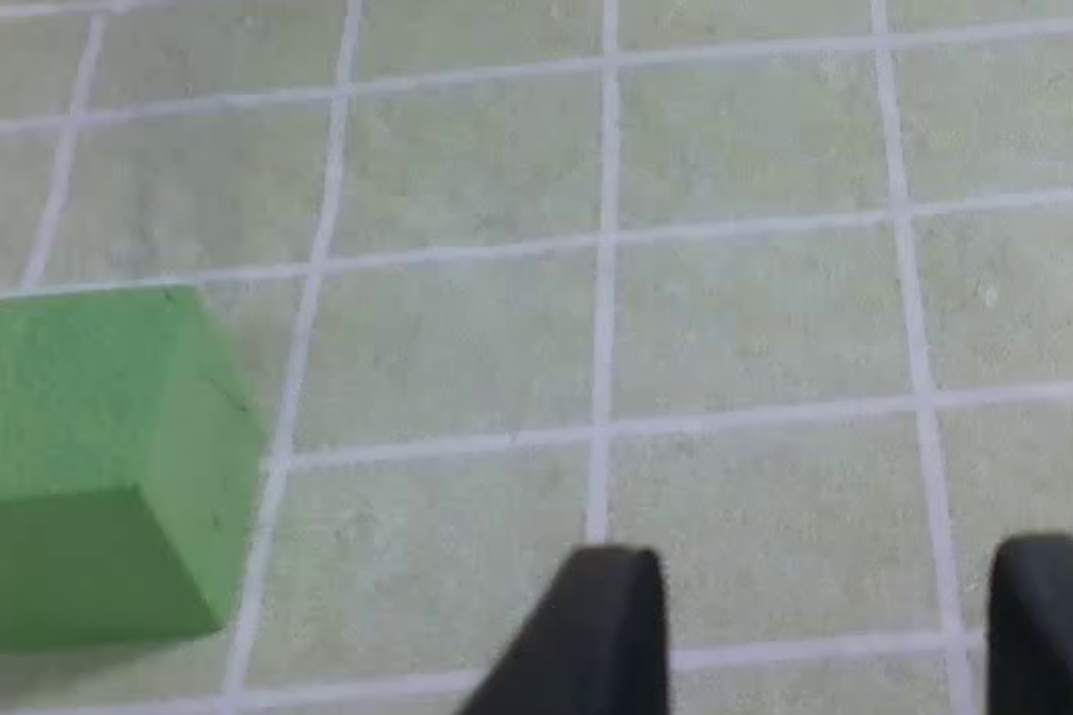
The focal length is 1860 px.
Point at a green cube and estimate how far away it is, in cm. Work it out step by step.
Position in the image: (68, 496)
Edge pixels: (56, 297), (87, 645)
Size in the image = √((87 − 56)² + (645 − 297)²) = 349 px
Actual size ≈ 4.8 cm
Distance from the camera = focal length × actual size / size in the image = 1860 × 4.8 / 349 = 25.6 cm
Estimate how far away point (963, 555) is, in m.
0.256
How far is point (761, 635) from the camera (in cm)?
25.0
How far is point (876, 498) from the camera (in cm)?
26.3
